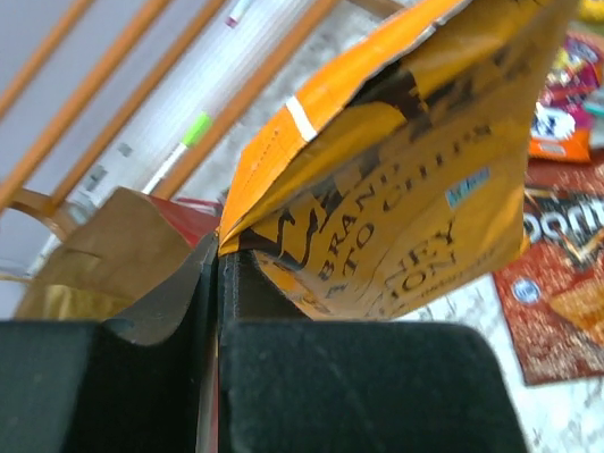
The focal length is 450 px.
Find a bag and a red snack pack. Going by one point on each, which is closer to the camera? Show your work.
Bag: at (335, 220), depth ≈ 14.1 cm
Red snack pack: at (552, 287), depth ≈ 44.0 cm
Depths: 14.1 < 44.0
Closer: bag
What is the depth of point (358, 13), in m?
0.630
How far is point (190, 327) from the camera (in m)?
0.072
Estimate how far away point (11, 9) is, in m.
0.514
